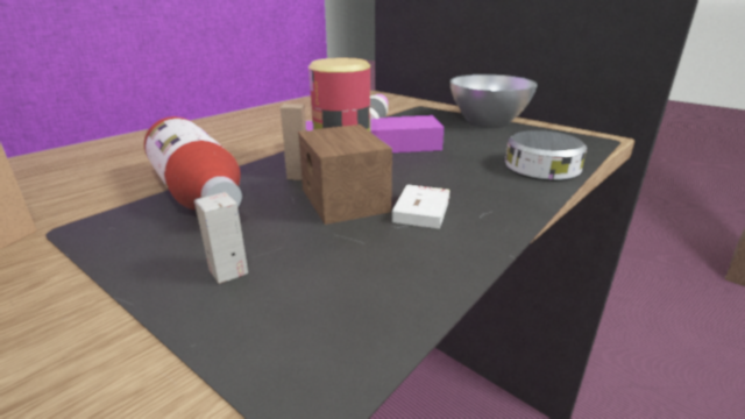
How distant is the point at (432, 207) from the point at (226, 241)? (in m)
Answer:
0.183
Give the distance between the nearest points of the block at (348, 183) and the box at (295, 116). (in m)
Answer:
0.023
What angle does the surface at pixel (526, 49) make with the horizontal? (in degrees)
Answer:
90
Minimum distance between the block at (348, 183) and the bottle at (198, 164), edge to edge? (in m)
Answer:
0.061
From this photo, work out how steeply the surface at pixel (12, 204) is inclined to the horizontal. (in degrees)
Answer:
90
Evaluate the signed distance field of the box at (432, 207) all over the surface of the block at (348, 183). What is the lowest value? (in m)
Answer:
0.007
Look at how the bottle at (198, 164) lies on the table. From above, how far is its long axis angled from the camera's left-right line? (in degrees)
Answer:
55
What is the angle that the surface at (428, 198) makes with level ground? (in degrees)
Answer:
0
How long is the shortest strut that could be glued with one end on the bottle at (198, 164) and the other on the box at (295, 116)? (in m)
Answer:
0.059
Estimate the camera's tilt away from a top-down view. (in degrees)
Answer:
63
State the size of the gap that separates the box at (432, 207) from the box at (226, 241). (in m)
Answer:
0.137
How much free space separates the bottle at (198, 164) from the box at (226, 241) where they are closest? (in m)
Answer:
0.050
